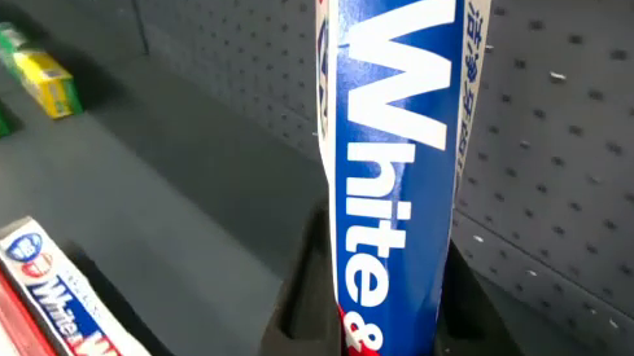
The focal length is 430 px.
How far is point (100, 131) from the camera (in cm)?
45.9
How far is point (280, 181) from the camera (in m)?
0.424
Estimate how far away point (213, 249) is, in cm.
36.4
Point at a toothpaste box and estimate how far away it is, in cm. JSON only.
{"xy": [39, 73], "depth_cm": 45.0}
